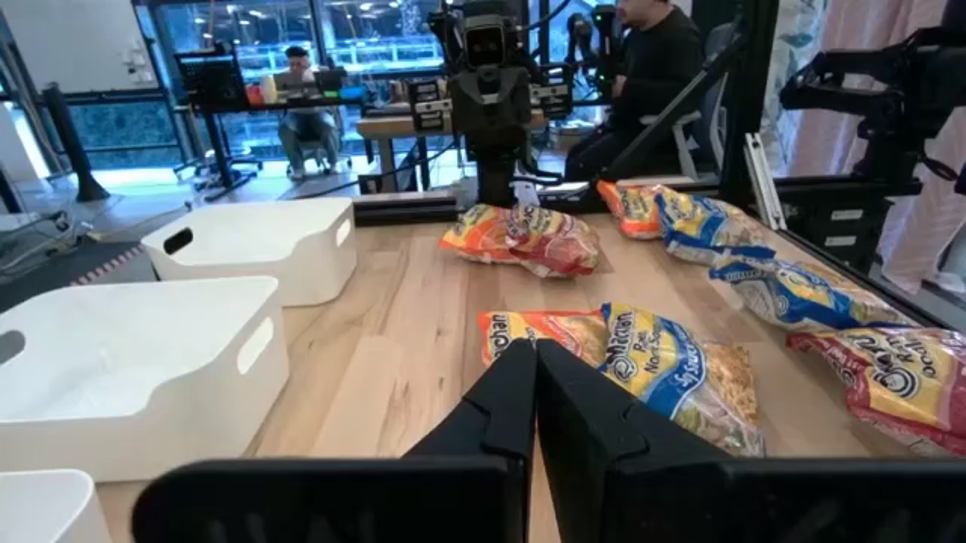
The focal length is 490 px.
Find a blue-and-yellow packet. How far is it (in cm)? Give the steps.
Location: (710, 231)
Opposite edges: (660, 223), (764, 241)
Size in the image = √((764 - 660)² + (241 - 223)²) = 106 px
Actual size ≈ 12.0 cm
Depth = focal length · actual size / size in the image = 490 · 12.0 / 106 = 55.5 cm
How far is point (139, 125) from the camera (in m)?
3.854
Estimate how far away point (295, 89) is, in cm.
345.6
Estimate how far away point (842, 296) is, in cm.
39.3
